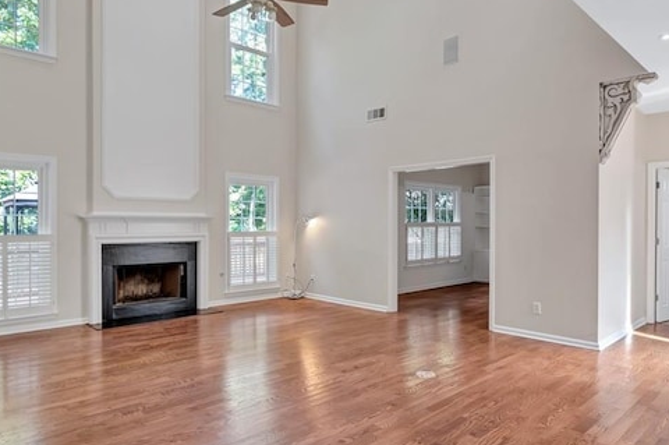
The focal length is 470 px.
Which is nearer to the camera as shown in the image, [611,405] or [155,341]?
[611,405]

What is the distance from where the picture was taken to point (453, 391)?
3563 millimetres

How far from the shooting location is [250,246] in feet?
25.5

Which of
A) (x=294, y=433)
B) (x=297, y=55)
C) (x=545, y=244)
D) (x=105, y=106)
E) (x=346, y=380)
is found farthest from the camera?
(x=297, y=55)

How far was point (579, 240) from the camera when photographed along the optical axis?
4.88 metres

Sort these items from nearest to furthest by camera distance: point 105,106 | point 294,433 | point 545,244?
point 294,433 < point 545,244 < point 105,106

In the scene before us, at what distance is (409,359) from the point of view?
443cm

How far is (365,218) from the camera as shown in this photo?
7104 mm

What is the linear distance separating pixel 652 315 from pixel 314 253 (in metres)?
4.97

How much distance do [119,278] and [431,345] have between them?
4310 mm

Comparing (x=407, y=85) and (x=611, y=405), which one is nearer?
(x=611, y=405)

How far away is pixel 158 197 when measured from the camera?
21.6 ft

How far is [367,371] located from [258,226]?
14.4 feet

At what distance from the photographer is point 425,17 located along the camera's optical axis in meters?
6.33

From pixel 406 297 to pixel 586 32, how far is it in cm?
493

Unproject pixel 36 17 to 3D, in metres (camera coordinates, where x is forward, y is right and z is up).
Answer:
(5.88, -3.66, 2.52)

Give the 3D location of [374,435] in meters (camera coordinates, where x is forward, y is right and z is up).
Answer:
(2.82, 0.24, -1.31)

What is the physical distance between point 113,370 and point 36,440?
4.45 ft

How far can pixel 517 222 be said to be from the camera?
5385 mm

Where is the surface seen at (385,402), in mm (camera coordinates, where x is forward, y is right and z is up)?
(3354, 373, -1315)

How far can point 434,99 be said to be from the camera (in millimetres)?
6212

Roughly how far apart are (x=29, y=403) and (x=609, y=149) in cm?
552

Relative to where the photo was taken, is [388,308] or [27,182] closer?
[27,182]
